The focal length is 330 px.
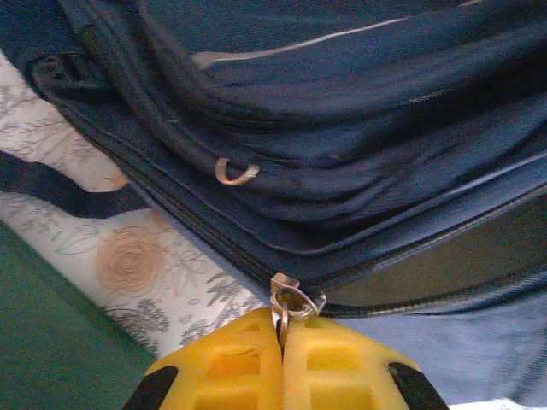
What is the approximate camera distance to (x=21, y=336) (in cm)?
16.5

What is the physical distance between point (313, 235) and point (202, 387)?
0.138ft

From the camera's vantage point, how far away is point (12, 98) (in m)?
0.230

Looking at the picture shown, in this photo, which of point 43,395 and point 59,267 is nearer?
point 43,395

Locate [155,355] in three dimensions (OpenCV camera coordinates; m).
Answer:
(-0.068, 0.085, 0.186)

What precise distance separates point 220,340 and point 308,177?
0.142ft

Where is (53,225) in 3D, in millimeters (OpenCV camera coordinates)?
(-139, 12, 206)

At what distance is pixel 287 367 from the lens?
6.3cm

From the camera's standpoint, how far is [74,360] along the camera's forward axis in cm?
16.3

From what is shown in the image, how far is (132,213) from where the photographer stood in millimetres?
210

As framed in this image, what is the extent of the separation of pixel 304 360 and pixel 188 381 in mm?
22

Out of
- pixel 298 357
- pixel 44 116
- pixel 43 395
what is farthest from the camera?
pixel 44 116

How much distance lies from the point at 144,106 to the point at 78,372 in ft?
0.442

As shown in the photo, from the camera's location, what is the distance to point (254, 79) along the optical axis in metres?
0.101

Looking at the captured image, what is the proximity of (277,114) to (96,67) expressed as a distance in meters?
0.102

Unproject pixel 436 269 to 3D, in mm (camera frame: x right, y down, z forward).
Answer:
(38, 15, 79)

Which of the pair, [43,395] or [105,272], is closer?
[43,395]

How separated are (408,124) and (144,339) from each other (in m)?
0.178

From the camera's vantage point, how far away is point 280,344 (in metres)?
0.072

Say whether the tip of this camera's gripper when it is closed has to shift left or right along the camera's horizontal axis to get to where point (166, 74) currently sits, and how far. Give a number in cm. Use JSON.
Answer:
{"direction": "left", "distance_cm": 4.1}

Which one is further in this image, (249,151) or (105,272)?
(105,272)

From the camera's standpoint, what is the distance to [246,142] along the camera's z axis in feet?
0.308

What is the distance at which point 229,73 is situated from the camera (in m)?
0.102

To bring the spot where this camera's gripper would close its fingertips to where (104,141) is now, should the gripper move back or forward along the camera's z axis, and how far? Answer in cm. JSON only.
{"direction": "forward", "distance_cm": 3.3}

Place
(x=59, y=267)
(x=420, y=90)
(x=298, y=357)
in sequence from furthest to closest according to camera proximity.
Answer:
(x=59, y=267)
(x=420, y=90)
(x=298, y=357)

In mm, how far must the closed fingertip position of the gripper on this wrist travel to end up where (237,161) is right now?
48

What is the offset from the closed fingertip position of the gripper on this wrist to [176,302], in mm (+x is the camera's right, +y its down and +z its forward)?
(-61, 23, 102)
